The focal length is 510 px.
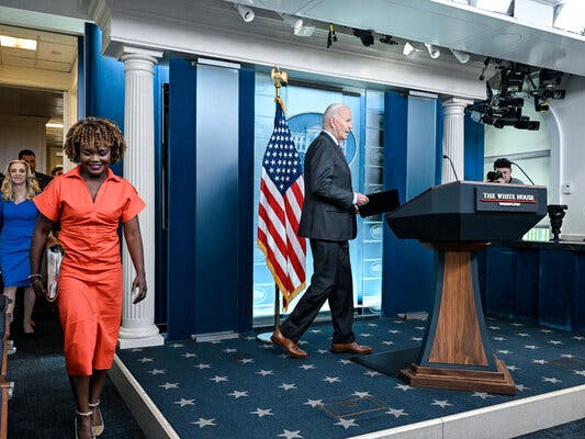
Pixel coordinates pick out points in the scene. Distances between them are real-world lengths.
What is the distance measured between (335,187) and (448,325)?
43.0 inches

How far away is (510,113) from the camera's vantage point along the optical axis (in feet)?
18.3

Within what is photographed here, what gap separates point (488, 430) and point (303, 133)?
307 centimetres

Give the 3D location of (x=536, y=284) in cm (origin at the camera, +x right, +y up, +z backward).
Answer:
(229, -61, -483)

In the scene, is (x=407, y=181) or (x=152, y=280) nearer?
(x=152, y=280)

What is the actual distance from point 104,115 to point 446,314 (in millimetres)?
3044

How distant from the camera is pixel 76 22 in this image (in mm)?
4526

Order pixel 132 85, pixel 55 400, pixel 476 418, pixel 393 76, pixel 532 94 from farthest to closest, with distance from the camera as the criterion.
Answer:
1. pixel 532 94
2. pixel 393 76
3. pixel 132 85
4. pixel 55 400
5. pixel 476 418

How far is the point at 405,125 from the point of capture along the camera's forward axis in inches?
198

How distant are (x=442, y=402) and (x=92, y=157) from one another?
6.72 feet

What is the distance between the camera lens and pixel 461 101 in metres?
5.30

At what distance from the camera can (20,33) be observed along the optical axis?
17.4ft

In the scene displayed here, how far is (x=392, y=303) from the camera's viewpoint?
5012mm

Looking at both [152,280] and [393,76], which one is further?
[393,76]

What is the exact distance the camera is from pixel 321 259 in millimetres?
3376

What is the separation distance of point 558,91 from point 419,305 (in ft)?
9.88

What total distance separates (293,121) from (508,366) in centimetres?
271

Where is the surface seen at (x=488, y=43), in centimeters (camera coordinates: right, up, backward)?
(175, 157, -456)

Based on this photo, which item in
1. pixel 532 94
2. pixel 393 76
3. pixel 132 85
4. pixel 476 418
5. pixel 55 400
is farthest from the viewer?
pixel 532 94

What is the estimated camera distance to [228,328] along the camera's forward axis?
164 inches

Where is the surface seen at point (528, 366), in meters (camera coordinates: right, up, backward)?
(1.54, -0.95, -3.34)

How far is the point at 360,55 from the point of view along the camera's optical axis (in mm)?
4705

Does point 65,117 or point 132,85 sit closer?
point 132,85
